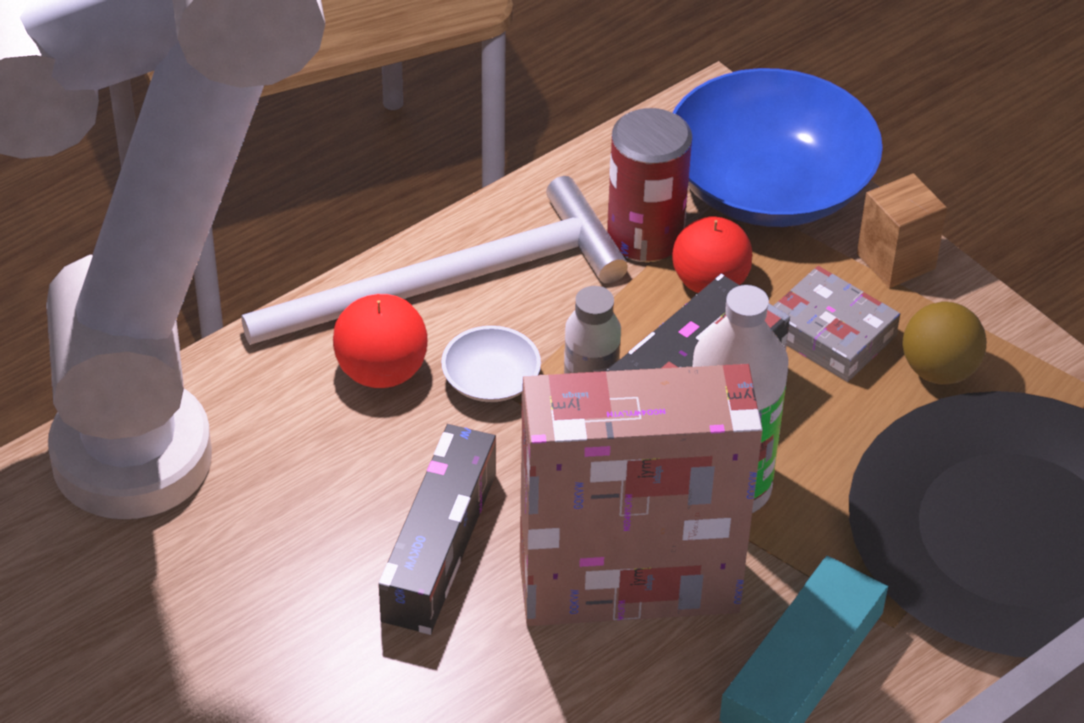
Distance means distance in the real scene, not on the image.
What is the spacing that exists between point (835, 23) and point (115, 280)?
207.0cm

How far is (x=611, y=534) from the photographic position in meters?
1.789

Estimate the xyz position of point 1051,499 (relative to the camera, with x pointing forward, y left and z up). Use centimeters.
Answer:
(194.5, -39.5, -10.7)

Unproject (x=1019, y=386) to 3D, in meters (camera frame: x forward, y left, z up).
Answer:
(2.031, -0.387, -0.020)

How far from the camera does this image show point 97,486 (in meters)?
1.901

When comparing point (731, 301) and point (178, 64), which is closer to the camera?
point (178, 64)

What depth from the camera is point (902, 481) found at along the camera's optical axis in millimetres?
1948

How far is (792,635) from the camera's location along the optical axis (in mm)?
1817

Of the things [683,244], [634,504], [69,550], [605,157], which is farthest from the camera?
[605,157]

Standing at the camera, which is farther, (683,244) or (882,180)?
(882,180)

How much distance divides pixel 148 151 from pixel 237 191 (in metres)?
1.707

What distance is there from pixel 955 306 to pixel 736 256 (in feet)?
0.605

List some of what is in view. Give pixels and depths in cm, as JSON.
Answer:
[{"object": "block", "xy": [901, 230], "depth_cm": 205.4}, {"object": "bowl", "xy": [778, 146], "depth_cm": 221.3}]

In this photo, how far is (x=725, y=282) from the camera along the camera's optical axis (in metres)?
2.005

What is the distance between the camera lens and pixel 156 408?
185.0 cm

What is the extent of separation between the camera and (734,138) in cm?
221.2

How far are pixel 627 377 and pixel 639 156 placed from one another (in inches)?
13.12

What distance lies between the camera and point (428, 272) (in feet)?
6.812
